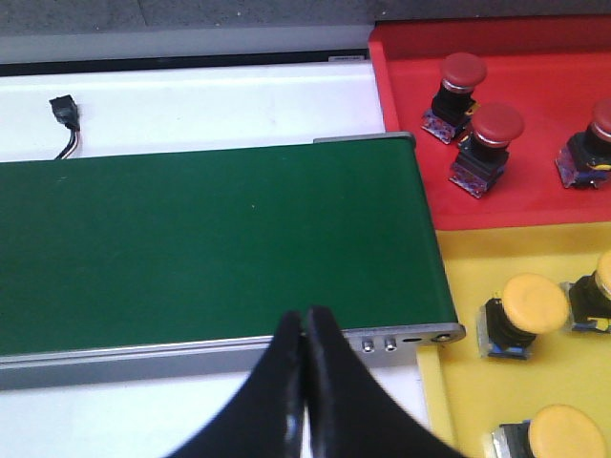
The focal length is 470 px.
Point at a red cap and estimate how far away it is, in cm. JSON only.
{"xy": [463, 69], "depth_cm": 38.8}
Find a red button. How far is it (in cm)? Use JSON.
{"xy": [601, 114], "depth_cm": 35.8}
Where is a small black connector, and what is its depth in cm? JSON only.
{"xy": [64, 109], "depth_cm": 46.1}
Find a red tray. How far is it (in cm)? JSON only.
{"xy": [548, 64], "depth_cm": 49.7}
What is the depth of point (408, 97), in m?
0.48
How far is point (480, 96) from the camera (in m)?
0.48
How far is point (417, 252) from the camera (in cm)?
31.0
